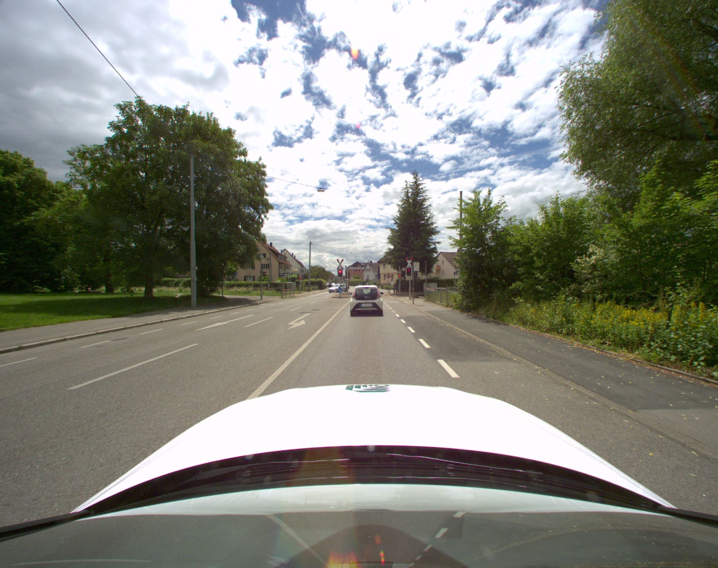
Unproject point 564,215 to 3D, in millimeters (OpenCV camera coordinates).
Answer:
(6056, -1994, 8122)

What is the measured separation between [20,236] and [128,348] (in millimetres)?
38671

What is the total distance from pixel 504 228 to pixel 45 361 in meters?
15.0

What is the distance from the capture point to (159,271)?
19.1 meters

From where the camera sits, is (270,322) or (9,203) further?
(9,203)

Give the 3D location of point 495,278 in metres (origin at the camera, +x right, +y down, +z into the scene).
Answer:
(6.14, -0.16, 12.53)

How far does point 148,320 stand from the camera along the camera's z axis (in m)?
12.0

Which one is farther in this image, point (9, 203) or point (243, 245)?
point (9, 203)

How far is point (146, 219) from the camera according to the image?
17378 mm

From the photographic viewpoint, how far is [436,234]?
39.8 metres

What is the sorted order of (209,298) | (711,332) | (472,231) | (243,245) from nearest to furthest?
(711,332), (472,231), (243,245), (209,298)

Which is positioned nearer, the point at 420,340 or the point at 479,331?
the point at 420,340

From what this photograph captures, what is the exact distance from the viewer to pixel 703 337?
418 centimetres

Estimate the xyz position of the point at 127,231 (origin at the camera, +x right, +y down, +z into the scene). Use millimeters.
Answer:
(-14786, -3132, 16753)

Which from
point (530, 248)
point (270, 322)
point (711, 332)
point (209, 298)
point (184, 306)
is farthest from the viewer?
point (209, 298)

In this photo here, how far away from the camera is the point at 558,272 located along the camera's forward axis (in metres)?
8.67

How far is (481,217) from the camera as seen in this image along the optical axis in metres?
11.9

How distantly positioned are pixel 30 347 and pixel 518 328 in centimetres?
1383

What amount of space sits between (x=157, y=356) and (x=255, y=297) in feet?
83.2

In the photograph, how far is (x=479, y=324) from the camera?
9.42m

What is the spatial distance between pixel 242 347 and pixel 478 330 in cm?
679

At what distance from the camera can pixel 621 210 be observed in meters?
6.54

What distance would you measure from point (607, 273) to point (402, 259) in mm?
30958
